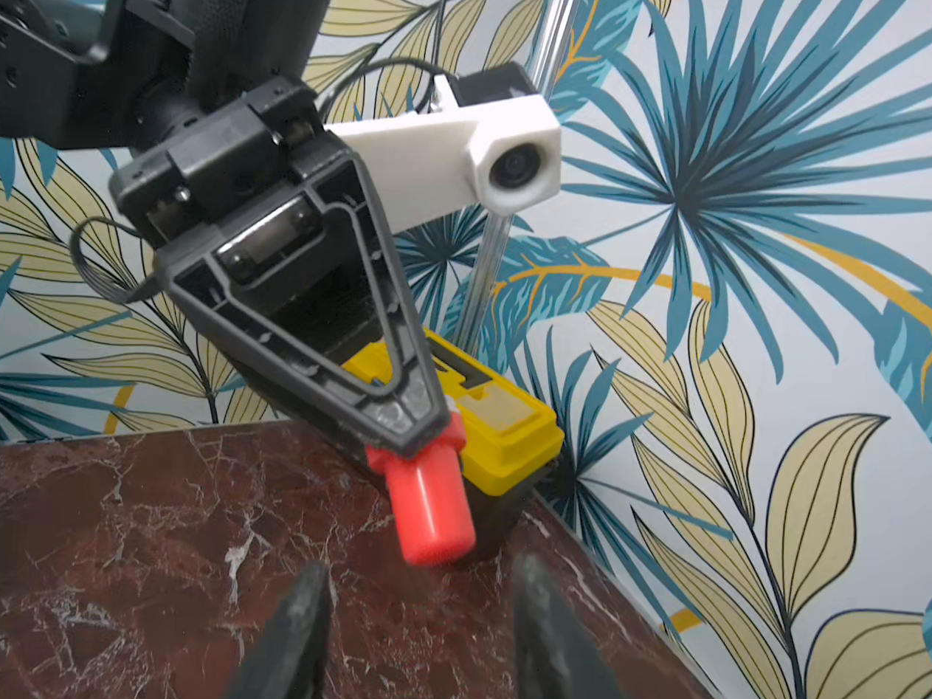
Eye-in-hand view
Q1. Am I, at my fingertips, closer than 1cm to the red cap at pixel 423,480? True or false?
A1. False.

